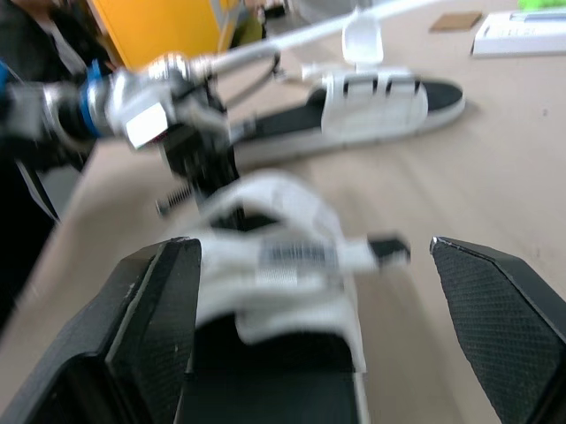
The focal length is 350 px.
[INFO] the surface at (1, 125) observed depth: 351 mm.
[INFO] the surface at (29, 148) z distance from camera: 360 mm.
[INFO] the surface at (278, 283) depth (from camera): 161 mm.
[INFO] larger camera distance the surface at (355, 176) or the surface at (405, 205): The surface at (355, 176).
